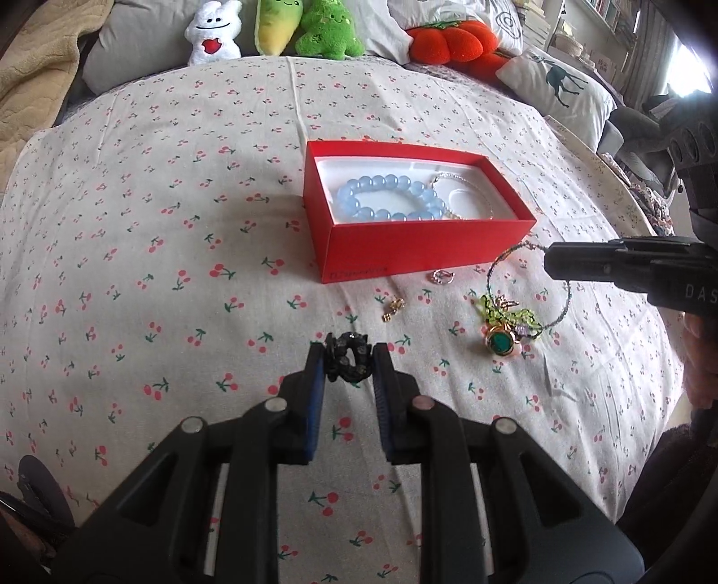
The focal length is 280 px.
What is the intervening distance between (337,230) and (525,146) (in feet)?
1.657

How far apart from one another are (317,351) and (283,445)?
4.9 centimetres

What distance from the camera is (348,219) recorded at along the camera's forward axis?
173mm

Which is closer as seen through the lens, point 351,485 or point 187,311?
point 351,485

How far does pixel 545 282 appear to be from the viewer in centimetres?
22.1

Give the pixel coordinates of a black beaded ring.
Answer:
(349, 361)

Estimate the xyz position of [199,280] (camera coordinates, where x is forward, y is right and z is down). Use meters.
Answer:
(0.166, -0.099, -0.002)

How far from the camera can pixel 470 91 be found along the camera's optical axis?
1.497 ft

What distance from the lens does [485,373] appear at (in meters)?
0.169

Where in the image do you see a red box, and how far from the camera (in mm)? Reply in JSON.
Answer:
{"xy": [426, 245], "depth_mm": 180}

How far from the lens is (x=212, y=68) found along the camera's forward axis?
29.7 centimetres

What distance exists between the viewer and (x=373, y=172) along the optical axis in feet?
0.681

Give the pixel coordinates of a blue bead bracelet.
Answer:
[390,197]

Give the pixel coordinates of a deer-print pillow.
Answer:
(560, 90)

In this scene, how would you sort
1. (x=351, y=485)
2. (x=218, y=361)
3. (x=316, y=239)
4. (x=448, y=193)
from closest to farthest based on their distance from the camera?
(x=351, y=485) < (x=218, y=361) < (x=316, y=239) < (x=448, y=193)

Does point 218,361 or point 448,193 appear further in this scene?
point 448,193

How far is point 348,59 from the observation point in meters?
0.517

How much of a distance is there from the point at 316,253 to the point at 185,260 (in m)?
0.095

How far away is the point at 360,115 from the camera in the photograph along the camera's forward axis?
0.323 meters

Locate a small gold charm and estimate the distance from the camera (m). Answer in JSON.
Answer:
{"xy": [394, 309], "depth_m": 0.185}

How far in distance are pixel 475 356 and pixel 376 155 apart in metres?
0.174

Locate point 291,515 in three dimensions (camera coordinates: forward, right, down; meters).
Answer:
(0.102, -0.029, 0.119)

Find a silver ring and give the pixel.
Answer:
[442,277]
